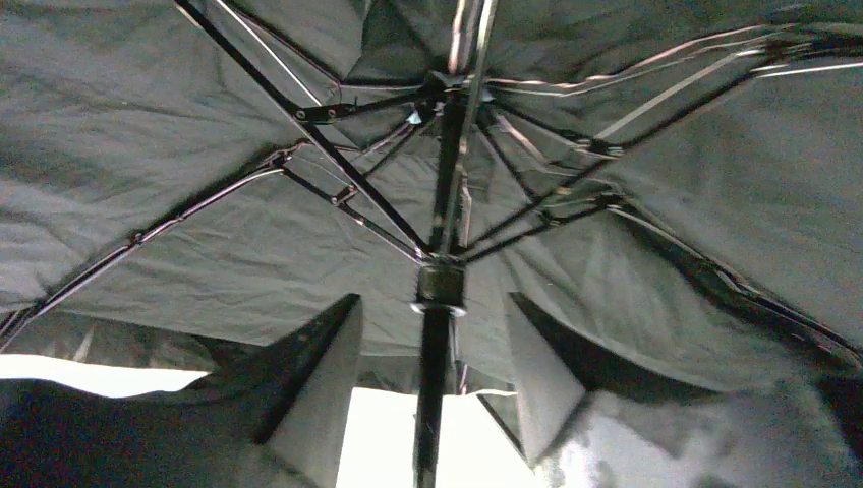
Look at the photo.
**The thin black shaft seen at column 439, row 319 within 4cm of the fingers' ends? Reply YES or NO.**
YES

